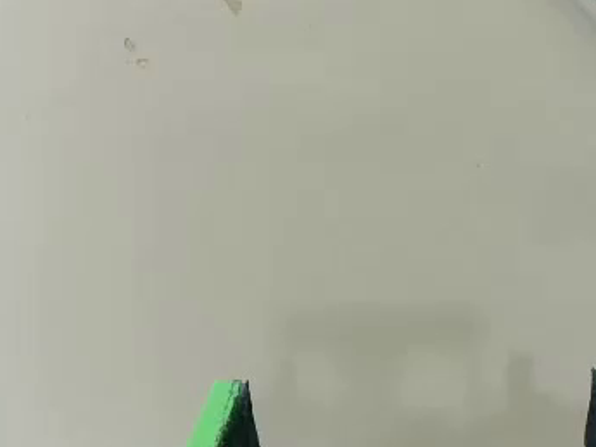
Which is nearer to the camera, would you say: pixel (18, 159) or pixel (339, 209)? Answer in a sentence. Measured from the camera, the closer of pixel (18, 159) and pixel (339, 209) is pixel (339, 209).
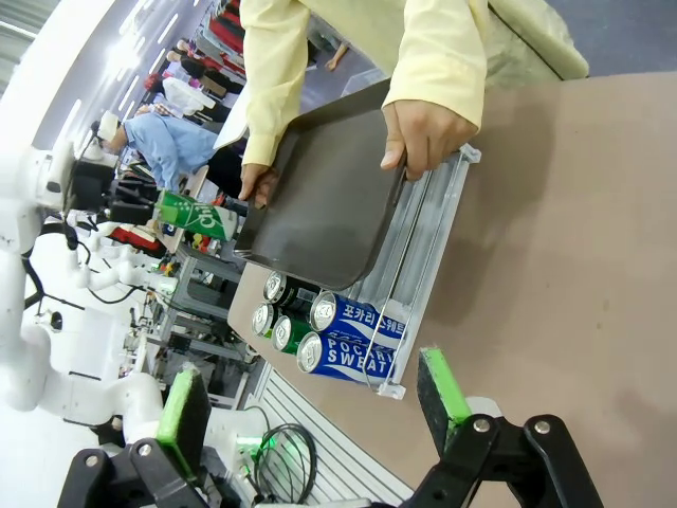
Which is nearer to the camera, would you say: pixel (298, 234) or pixel (176, 15)? Answer in a sentence. Measured from the camera, the closer of pixel (298, 234) and pixel (176, 15) is pixel (298, 234).
